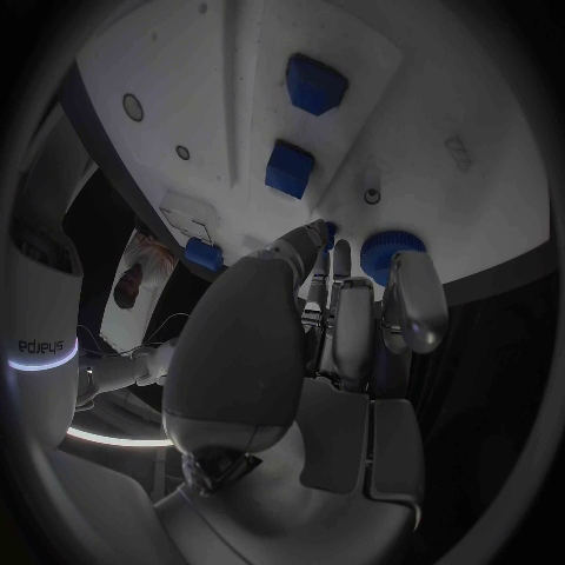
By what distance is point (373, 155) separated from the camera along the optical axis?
0.065 meters

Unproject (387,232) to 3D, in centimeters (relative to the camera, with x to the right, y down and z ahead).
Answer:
(7.8, -3.1, 10.3)

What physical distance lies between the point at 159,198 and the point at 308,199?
0.665 ft

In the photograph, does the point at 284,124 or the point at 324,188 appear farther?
the point at 324,188

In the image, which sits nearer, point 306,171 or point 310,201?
point 306,171

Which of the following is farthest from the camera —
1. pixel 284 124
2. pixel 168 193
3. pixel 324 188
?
pixel 168 193

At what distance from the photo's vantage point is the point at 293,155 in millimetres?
72

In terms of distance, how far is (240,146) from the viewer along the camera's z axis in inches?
3.42

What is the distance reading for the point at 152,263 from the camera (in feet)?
3.228

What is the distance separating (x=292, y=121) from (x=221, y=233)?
171 millimetres

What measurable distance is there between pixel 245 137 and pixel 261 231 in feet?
0.301

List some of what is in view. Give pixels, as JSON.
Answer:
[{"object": "peg", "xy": [328, 231]}]

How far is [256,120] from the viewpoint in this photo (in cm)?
6.3

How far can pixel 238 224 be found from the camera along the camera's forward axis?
0.172m

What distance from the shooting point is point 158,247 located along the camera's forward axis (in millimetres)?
1009

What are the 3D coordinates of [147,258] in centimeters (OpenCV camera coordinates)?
(-106.3, -15.3, 94.7)

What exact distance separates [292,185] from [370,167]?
4.5cm

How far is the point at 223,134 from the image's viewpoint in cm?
7.3
